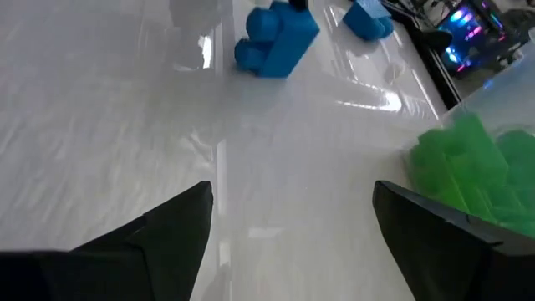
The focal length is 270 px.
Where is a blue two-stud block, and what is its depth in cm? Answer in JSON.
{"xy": [282, 29], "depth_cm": 22.8}
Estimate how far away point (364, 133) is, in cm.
29.9
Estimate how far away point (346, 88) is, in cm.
32.8
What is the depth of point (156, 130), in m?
0.198
